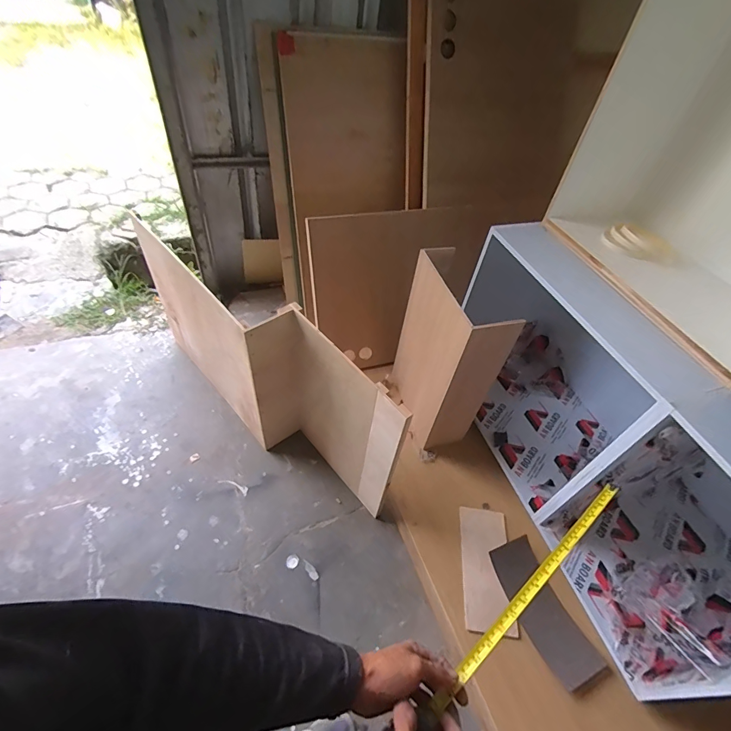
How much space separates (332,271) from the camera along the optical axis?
1.656 meters

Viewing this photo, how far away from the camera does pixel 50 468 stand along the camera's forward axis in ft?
4.747

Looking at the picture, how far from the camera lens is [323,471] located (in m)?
1.580

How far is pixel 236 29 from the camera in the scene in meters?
1.238

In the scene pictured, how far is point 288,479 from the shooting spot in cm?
154.7

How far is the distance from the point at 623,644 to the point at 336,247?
1619 millimetres

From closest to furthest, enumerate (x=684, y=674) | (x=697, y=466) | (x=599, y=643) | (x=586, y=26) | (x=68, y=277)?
(x=684, y=674)
(x=599, y=643)
(x=697, y=466)
(x=586, y=26)
(x=68, y=277)

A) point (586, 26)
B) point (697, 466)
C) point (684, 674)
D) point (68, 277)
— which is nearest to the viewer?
point (684, 674)

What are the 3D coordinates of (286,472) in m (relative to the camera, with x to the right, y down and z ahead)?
(-0.312, 0.423, 1.568)

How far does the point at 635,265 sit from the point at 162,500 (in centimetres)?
175.5

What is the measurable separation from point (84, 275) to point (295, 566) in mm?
1776

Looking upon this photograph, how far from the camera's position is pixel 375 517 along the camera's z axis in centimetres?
146.9

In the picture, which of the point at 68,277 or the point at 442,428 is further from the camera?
the point at 68,277

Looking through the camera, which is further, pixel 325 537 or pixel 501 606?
pixel 325 537

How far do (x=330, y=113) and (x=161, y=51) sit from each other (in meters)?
0.553

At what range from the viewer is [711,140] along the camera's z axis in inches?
46.86

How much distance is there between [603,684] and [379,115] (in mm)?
2001

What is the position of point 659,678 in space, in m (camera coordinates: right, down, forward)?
(0.807, 0.860, 1.091)

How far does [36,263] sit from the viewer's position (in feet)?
6.474

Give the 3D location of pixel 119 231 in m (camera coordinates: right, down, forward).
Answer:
(-1.257, -0.683, 2.028)

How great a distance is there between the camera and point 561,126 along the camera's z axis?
170.5cm

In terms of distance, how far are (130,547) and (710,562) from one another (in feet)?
6.462

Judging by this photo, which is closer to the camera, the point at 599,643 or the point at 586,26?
the point at 599,643
